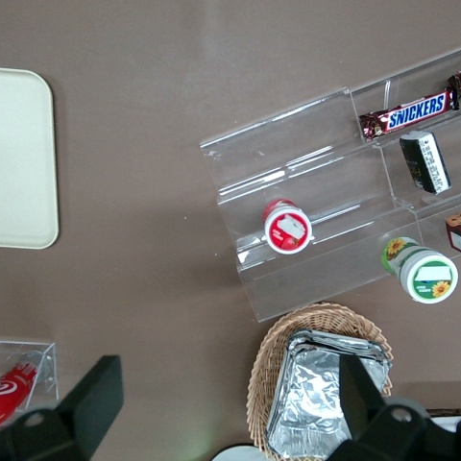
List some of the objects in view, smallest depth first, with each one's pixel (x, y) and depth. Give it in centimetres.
- white green round container: [427, 275], 36.5 cm
- white red round container: [288, 230], 40.7 cm
- chocolate candy bar: [374, 125], 50.1 cm
- silver foil package: [306, 418], 56.4 cm
- wicker basket: [328, 317], 61.0 cm

